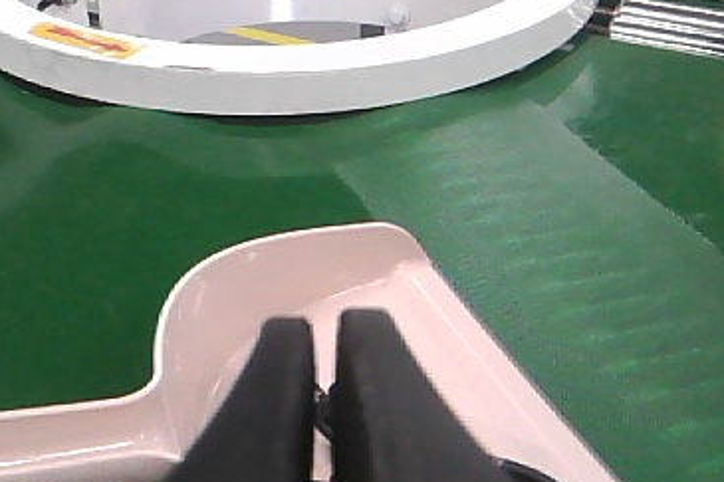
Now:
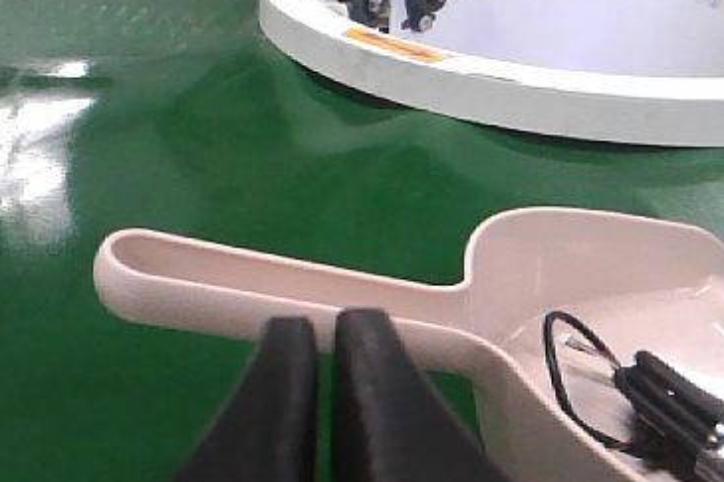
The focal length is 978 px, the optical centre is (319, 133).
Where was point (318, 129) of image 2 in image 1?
[15, 147]
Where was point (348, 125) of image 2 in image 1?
[49, 130]
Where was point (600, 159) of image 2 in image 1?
[300, 134]
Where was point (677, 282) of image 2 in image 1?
[370, 275]
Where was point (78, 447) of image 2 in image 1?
out of view
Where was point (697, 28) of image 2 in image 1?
out of view
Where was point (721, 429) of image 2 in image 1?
hidden
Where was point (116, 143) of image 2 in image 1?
out of view
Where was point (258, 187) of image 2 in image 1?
out of view
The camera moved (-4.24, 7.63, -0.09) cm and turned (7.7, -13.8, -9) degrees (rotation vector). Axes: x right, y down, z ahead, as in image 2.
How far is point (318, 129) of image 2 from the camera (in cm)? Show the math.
Same point in image 1: (15, 147)
Lens distortion: small
Corrected for the turn = (15, 147) rotated by (-7.7, 13.8, 9) degrees = (249, 248)
Shift in y = 248 − 129 = 119 px
Pixels from centre = 248 − 133 = 115 px
Depth = (focal length × move down − pixels from centre × move ahead) ÷ shift = (978 × 7.63 − 115 × (-0.09)) ÷ 119 = (7462.14 − (-10.35)) ÷ 119 = 7472.49 ÷ 119 = 62.8 cm
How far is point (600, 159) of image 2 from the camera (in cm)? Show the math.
Same point in image 1: (300, 134)
Lens distortion: small
Corrected for the turn = (300, 134) rotated by (-7.7, 13.8, 9) degrees = (529, 284)
Shift in y = 284 − 159 = 125 px
Pixels from centre = 284 − 133 = 151 px
Depth = (focal length × move down − pixels from centre × move ahead) ÷ shift = (978 × 7.63 − 151 × (-0.09)) ÷ 125 = (7462.14 − (-13.59)) ÷ 125 = 7475.73 ÷ 125 = 59.8 cm
